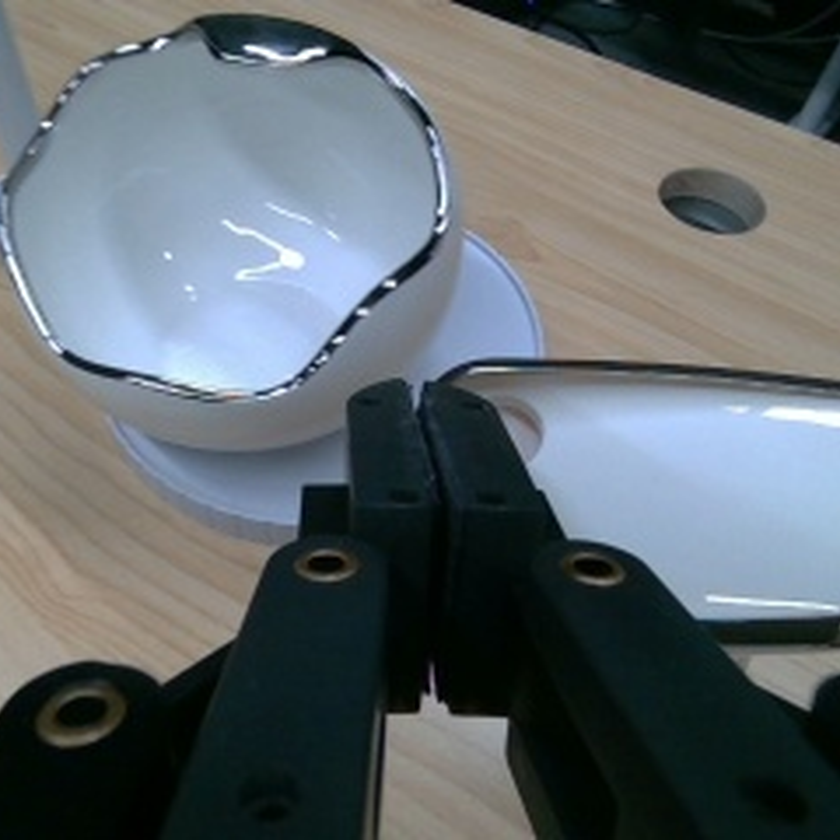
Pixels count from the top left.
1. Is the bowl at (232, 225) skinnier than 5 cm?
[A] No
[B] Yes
A
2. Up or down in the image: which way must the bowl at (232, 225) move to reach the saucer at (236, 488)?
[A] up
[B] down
B
